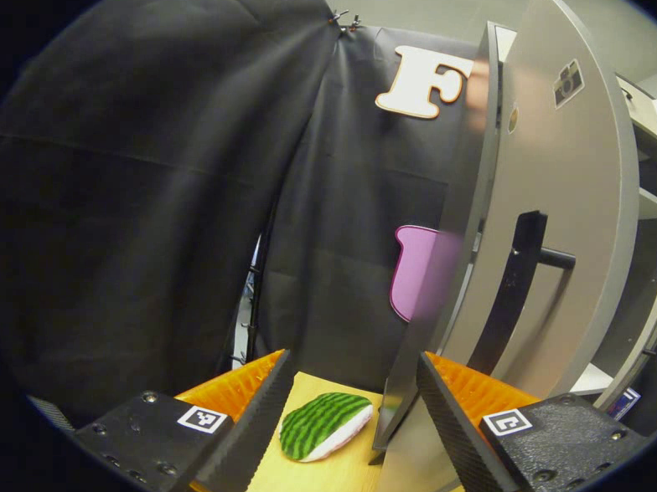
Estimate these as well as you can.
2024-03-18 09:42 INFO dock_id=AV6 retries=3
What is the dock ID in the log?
The dock ID is AV6.

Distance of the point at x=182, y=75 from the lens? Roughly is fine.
11 inches

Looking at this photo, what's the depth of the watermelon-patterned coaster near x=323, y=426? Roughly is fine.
16 inches

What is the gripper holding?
The gripper isn't holding anything; its jaws are open.

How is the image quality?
Fairly clear, with wide-angle distortion and dark corners.

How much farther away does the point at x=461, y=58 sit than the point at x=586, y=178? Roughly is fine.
18 inches

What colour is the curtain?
The curtain is black.

